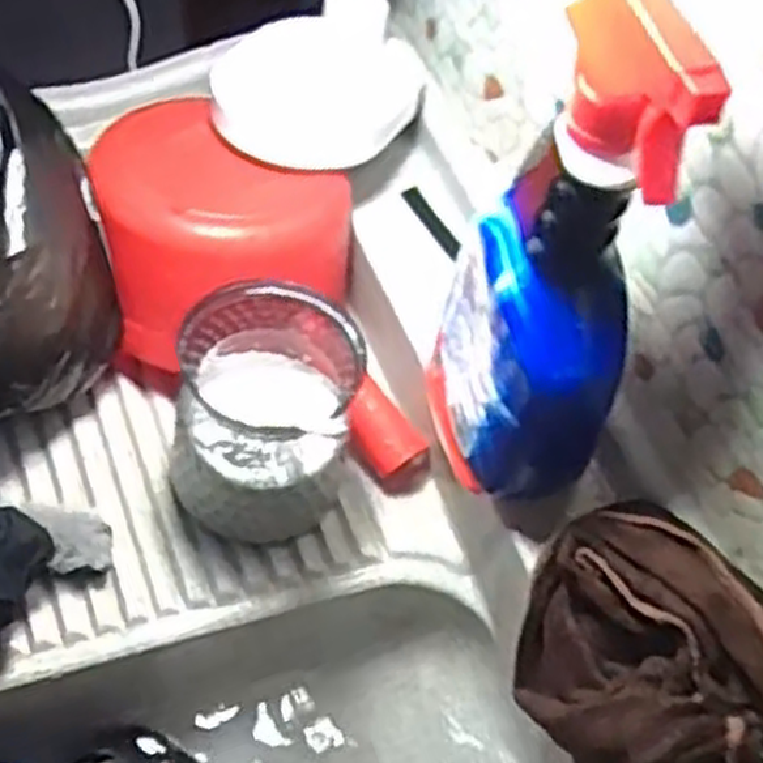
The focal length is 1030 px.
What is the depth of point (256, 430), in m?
0.558
